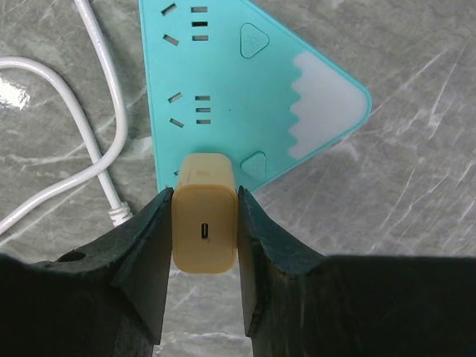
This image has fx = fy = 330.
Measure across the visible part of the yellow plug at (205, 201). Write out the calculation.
Real span ~ 5.6 cm
Edges: (205, 153), (205, 273)
Span in the image = 273 - 153 = 120 px
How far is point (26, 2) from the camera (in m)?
0.169
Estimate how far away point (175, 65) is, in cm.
16.0
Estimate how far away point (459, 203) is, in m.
0.275
